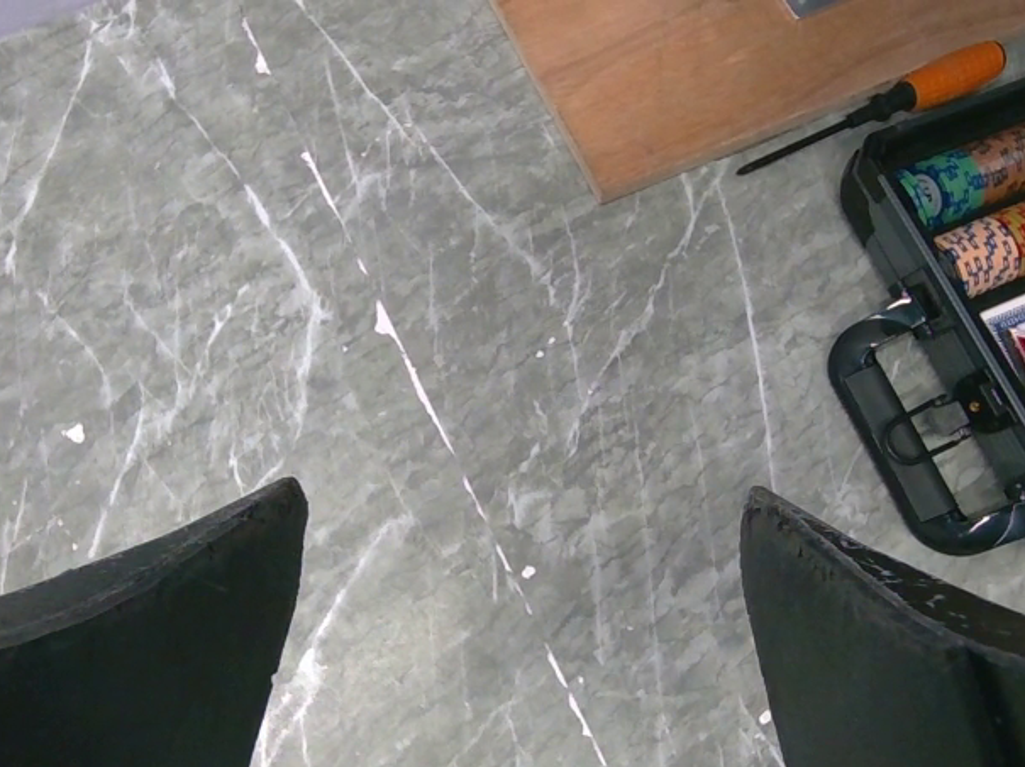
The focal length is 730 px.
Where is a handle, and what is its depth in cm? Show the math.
Location: (959, 71)
Edge pixels: (915, 91), (1005, 54)
Span in the image = sqrt((1005 - 915)**2 + (91 - 54)**2) = 97 px
True span ~ 6.2 cm
Depth = focal length * true span / span in the image = 730 * 6.2 / 97 = 46.7 cm
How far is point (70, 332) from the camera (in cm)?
41.2
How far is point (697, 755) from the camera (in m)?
0.368
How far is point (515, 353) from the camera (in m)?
0.420
